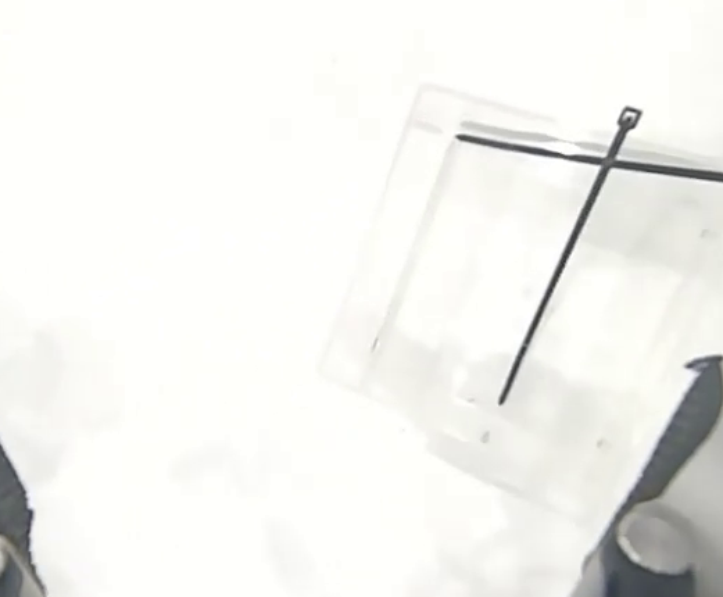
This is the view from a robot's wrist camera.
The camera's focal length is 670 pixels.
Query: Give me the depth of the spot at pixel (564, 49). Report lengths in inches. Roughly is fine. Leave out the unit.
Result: 8
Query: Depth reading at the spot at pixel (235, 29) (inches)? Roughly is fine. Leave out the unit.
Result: 10
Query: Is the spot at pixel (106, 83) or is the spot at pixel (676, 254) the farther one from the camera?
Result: spot at pixel (106, 83)
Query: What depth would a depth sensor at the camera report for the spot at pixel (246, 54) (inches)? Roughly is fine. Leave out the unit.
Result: 10
